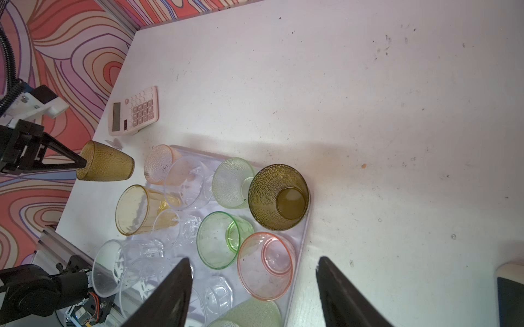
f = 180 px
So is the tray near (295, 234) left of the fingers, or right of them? right
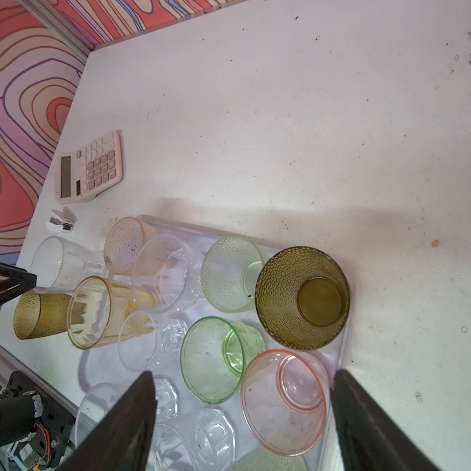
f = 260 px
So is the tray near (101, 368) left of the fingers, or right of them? left
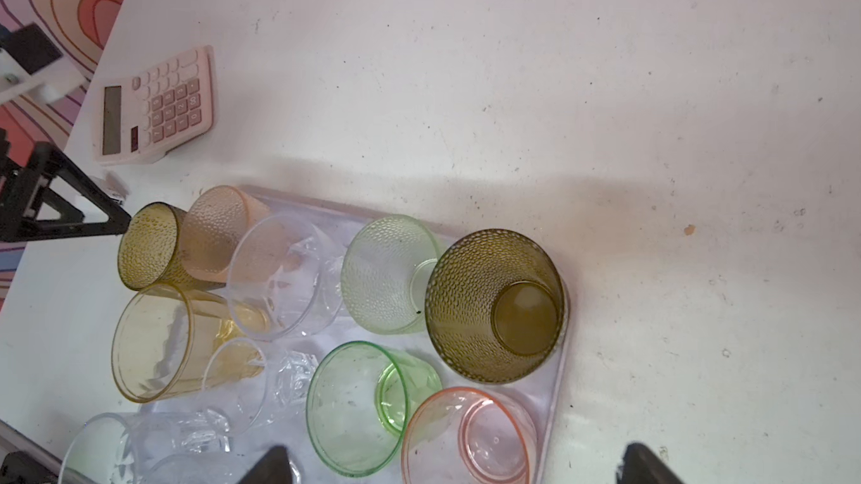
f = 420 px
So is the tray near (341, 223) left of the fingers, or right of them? left
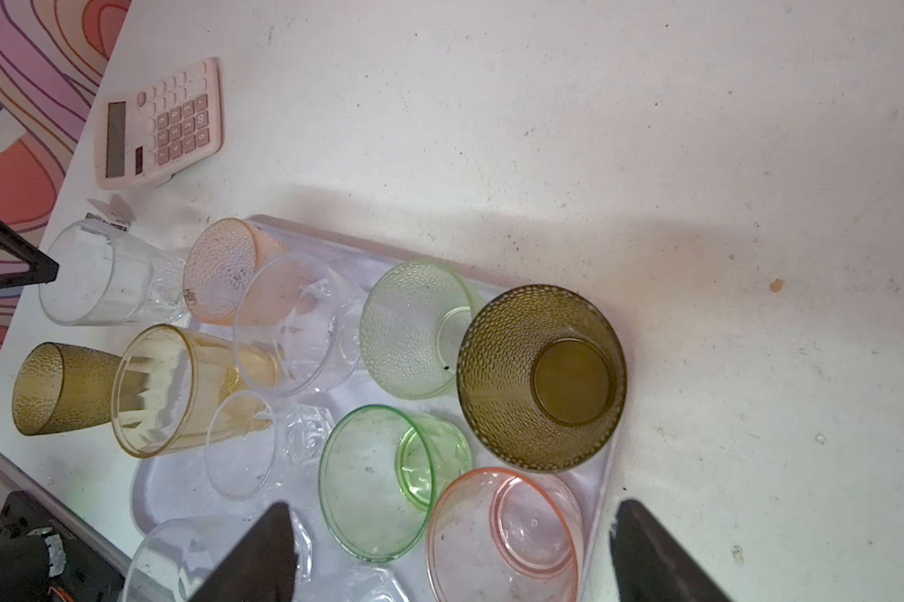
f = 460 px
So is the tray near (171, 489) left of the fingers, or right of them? left
